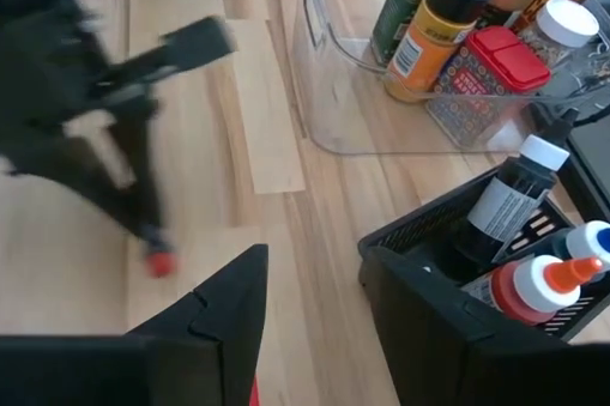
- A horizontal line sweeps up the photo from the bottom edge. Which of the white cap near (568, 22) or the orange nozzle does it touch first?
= the orange nozzle
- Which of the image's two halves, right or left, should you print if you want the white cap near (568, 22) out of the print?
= left
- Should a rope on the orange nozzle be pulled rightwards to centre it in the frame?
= no
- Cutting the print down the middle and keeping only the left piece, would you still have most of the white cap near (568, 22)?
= no
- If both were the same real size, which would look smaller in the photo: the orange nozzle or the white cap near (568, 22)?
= the white cap
